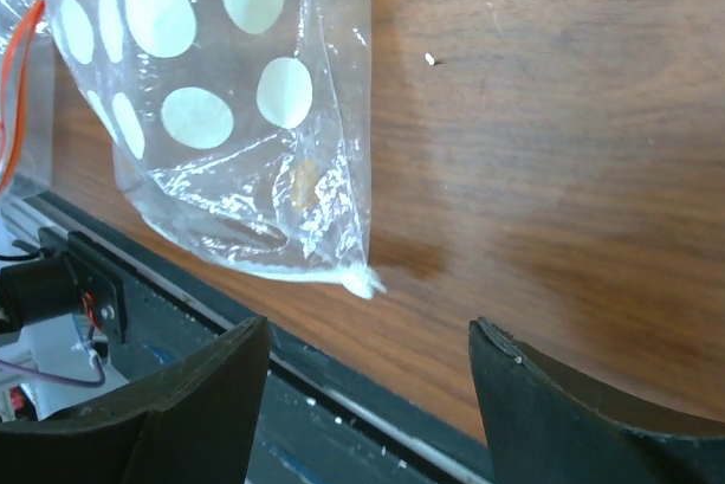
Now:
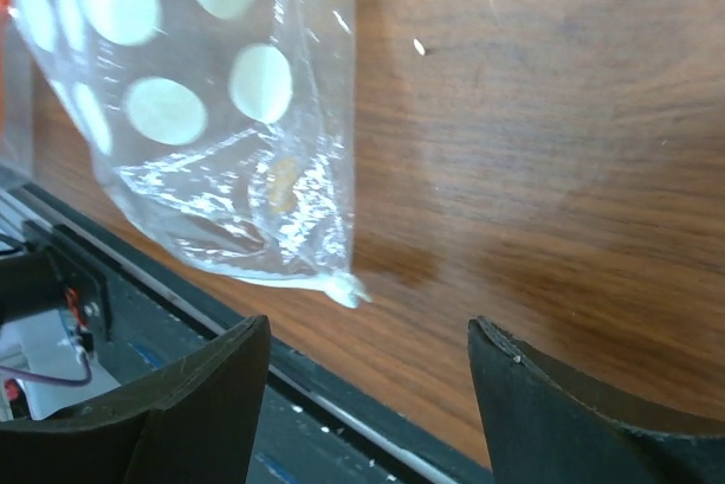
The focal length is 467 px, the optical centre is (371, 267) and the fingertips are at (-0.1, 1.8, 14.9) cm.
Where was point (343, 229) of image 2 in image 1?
[360, 224]
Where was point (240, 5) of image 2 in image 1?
[268, 22]
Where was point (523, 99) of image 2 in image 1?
[524, 105]
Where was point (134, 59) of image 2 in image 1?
[169, 70]
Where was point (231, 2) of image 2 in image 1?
[259, 20]
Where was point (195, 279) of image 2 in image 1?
[212, 280]
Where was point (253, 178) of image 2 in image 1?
[276, 179]
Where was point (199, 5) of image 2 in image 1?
[231, 21]
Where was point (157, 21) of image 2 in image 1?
[194, 36]
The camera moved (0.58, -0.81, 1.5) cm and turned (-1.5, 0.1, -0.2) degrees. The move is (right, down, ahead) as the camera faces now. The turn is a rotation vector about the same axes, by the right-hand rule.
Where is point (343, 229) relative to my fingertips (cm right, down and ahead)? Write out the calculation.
In image 1: (360, 224)
Lens distortion: small
Without the rotation = (360, 224) rotated by (1.5, -0.1, 0.2) degrees = (359, 212)
Parallax in y = 212 - 229 = -17 px
Pixels from centre = 212 - 267 = -55 px
Depth = (focal length × move down - pixels from centre × move ahead) / parallax = (467 × (-0.81) - (-55) × 1.5) / (-17) = (-378.27 - (-82.5)) / (-17) = -295.77 / (-17) = 17.4 cm
Right of the camera = (x - centre x) × depth / focal length = (343 - 371) × 17.4 / 467 = -1.0 cm
Down from the camera = (y - centre y) × depth / focal length = (229 - 267) × 17.4 / 467 = -1.4 cm
Offset = (right, down, depth) - fingertips = (-1.0, -1.4, 17.4) - (-0.1, 1.8, 14.9) = (-0.9, -3.2, 2.5) cm
Is that point where the fingertips would close? no
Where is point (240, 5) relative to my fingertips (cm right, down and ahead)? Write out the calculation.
In image 1: (268, 22)
Lens distortion: small
Without the rotation = (268, 22) rotated by (1.5, -0.1, 0.2) degrees = (267, 6)
Parallax in x = 267 - 240 = 27 px
Pixels from centre = 267 - 371 = -104 px
Depth = (focal length × move right - pixels from centre × move ahead) / parallax = (467 × 0.58 - (-104) × 1.5) / 27 = (270.86 - (-156)) / 27 = 426.86 / 27 = 15.8 cm
Right of the camera ≈ -4.5 cm
Down from the camera ≈ -9.0 cm
Offset = (right, down, depth) - fingertips = (-4.5, -9.0, 15.8) - (-0.1, 1.8, 14.9) = (-4.4, -10.8, 0.9) cm
Is that point where the fingertips would close? no
